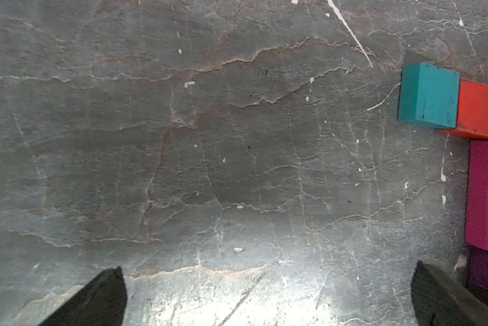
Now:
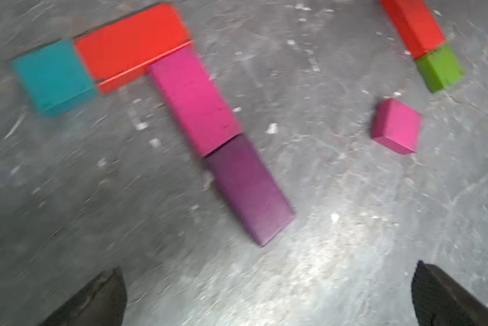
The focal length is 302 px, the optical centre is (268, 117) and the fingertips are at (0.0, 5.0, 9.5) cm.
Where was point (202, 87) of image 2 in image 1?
out of view
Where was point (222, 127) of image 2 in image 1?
out of view
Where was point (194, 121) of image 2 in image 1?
out of view
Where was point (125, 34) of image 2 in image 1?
out of view
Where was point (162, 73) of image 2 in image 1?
out of view
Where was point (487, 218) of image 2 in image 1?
out of view
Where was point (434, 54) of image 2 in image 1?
out of view
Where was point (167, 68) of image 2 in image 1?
out of view
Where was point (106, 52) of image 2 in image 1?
[474, 105]
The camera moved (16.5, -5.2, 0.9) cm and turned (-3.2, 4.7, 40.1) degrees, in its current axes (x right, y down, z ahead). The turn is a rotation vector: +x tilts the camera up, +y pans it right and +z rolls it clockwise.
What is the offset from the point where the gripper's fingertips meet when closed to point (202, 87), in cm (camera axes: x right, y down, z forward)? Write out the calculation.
Match in image 1: out of view, so can't triangulate
Estimated depth ≈ 18.7 cm
Right of the camera ≈ -4.1 cm
Down from the camera ≈ -1.7 cm
Offset = (right, down, depth) - fingertips = (-4.1, -1.7, 18.7) - (0.0, 5.0, 9.5) = (-4.1, -6.7, 9.2) cm
If I closed now, would that point be between the fingertips? no
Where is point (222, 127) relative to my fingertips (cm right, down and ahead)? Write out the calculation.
Match in image 1: out of view, so can't triangulate
Estimated depth ≈ 18.5 cm
Right of the camera = (x - centre x) × depth / focal length = (222 - 268) × 18.5 / 302 = -2.8 cm
Down from the camera = (y - centre y) × depth / focal length = (127 - 117) × 18.5 / 302 = 0.6 cm
Offset = (right, down, depth) - fingertips = (-2.8, 0.6, 18.5) - (0.0, 5.0, 9.5) = (-2.8, -4.4, 9.0) cm
If I closed now, would that point be between the fingertips? no
